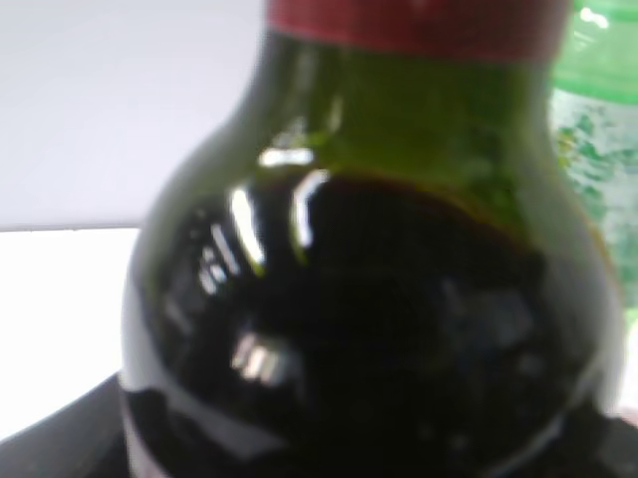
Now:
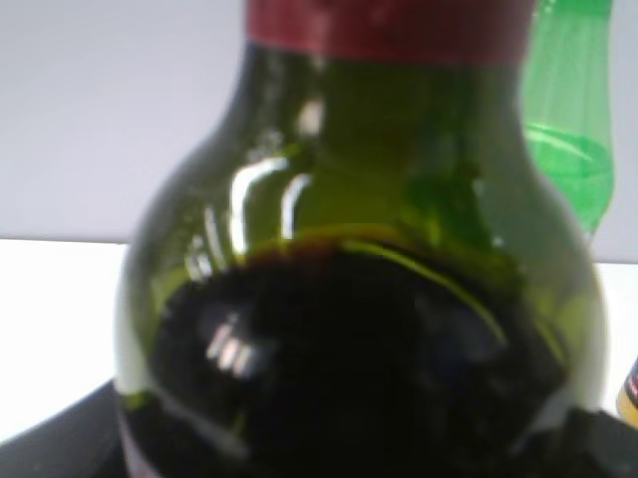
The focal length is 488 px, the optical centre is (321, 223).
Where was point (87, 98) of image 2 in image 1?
[32, 44]
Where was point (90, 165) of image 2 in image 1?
[41, 129]
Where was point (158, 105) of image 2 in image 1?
[120, 50]
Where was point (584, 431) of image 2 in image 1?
on the gripper
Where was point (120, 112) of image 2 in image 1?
[74, 60]
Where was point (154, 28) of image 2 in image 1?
out of view
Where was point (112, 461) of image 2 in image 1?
on the gripper
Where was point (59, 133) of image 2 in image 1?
out of view
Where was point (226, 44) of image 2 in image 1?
out of view
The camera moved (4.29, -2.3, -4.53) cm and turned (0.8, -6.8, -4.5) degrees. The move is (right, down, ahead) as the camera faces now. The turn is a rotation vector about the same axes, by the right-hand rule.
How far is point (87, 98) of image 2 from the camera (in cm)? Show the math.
Same point in image 1: (32, 44)
Lens distortion: small
With the camera's turn undone = (32, 44) rotated by (-0.8, 6.8, 4.5) degrees = (120, 43)
Parallax in y = 43 - 98 = -55 px
Pixels from centre = 43 - 223 = -180 px
Depth = (focal length * move down - pixels from centre * move ahead) / parallax = (488 * (-2.3) - (-180) * (-4.53)) / (-55) = (-1122.4 - 815.4) / (-55) = -1937.8 / (-55) = 35.2 cm
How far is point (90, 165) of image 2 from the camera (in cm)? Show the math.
Same point in image 1: (41, 129)
Lens distortion: small
With the camera's turn undone = (41, 129) rotated by (-0.8, 6.8, 4.5) degrees = (121, 123)
Parallax in y = 123 - 165 = -42 px
Pixels from centre = 123 - 223 = -100 px
Depth = (focal length * move down - pixels from centre * move ahead) / parallax = (488 * (-2.3) - (-100) * (-4.53)) / (-42) = (-1122.4 - 453) / (-42) = -1575.4 / (-42) = 37.5 cm
